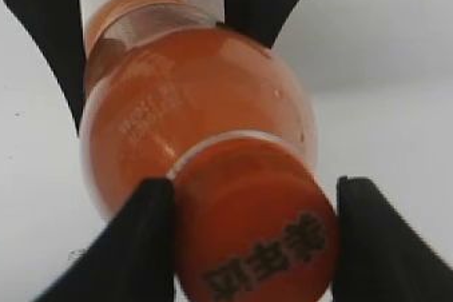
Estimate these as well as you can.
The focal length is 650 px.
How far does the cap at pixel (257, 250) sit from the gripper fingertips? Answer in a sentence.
Measured at the fingertips, my distance to the cap at pixel (257, 250) is 12 mm.
